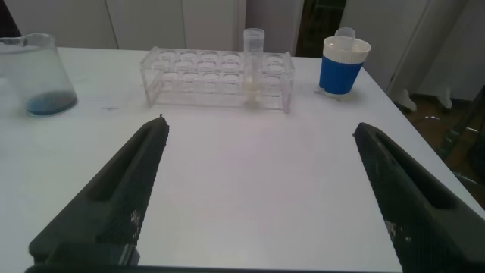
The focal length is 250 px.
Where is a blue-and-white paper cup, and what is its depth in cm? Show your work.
Position in the image: (342, 60)
Opposite edges: (322, 64), (360, 68)
Size in pixels = √((360 - 322)² + (68 - 64)²) = 38 px
Actual size ≈ 6.4 cm
Distance = focal length × actual size / size in pixels = 250 × 6.4 / 38 = 42.1 cm
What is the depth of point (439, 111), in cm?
173.3
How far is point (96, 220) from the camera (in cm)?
7.1
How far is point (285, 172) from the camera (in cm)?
31.1
